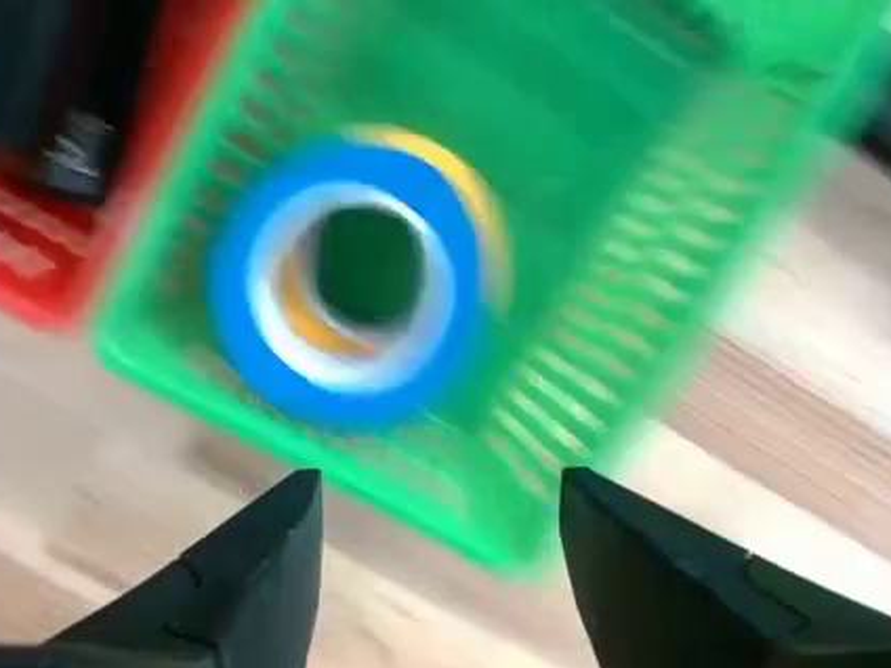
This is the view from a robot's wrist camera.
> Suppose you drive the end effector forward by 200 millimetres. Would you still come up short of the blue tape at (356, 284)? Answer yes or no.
no
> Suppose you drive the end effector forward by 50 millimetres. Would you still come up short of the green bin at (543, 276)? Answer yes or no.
yes
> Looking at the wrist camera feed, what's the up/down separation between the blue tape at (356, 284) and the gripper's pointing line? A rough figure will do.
Go 13 millimetres up.
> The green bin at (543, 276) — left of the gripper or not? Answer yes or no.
no
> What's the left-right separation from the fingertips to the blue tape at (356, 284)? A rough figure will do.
19 millimetres to the left, more or less.
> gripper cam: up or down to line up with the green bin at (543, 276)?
Shift up.
